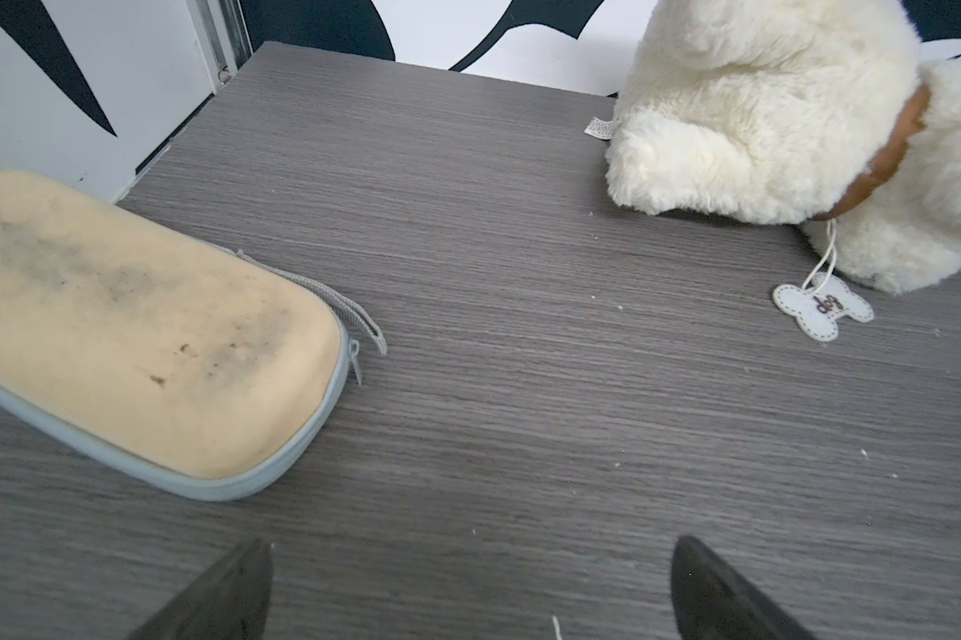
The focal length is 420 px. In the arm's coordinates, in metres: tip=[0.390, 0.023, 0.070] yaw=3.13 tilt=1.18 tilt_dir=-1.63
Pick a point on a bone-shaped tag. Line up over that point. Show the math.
Bone-shaped tag: pixel (835, 302)
Going straight down, the gripper lands at: (444, 605)
Offset right in the picture: about 0.216 m
Offset up in the picture: about 0.138 m
Picture right, in the arm's axes = (cos(yaw), sin(yaw)) = (cos(3.13), sin(3.13)) = (-1.000, 0.012)
Picture up, in the arm's axes = (-sin(yaw), cos(yaw)) = (-0.012, -1.000)
Move = offset right * picture right + offset up * picture up = 0.216 * (-1.000, 0.012) + 0.138 * (-0.012, -1.000) = (-0.218, -0.135) m
Target = tip + move = (0.390, 0.023) + (-0.218, -0.135) = (0.172, -0.112) m
Length of the move = sqrt((-0.218)^2 + (-0.135)^2) = 0.256 m
Lined up already (within 0.02 m)? 0.256 >= 0.02, so no
